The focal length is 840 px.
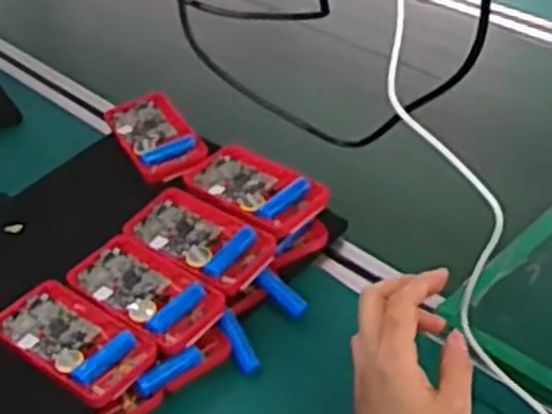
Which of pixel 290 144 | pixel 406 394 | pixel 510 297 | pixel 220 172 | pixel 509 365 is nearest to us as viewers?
pixel 406 394

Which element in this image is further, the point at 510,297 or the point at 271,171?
the point at 271,171

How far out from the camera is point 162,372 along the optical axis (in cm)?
58.1

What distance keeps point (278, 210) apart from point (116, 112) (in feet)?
0.767

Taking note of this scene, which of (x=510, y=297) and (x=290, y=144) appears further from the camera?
(x=290, y=144)

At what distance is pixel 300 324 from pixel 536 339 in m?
0.175

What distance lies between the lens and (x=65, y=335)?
598 millimetres

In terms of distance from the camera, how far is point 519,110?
102.7 cm

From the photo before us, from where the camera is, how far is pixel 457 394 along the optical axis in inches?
18.98

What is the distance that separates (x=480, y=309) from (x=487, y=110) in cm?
46.2

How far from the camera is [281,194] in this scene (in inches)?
26.67

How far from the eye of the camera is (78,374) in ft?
1.867

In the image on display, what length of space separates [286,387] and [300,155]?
38.5 centimetres

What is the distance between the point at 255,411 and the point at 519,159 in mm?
566

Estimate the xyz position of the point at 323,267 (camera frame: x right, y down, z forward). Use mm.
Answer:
(40, 51, 713)

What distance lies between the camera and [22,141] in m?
0.894

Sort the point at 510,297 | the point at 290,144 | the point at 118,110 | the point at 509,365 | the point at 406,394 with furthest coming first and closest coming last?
the point at 290,144 → the point at 118,110 → the point at 510,297 → the point at 509,365 → the point at 406,394

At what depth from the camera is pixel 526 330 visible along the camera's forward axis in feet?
2.047

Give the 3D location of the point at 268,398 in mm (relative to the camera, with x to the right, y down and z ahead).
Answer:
(-5, 143, 618)

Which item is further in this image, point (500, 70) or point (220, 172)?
point (500, 70)

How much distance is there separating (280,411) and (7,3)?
4.133 feet

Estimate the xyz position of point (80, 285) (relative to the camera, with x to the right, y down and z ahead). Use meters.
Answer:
(-0.149, 0.060, 0.634)

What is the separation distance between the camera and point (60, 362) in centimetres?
57.6
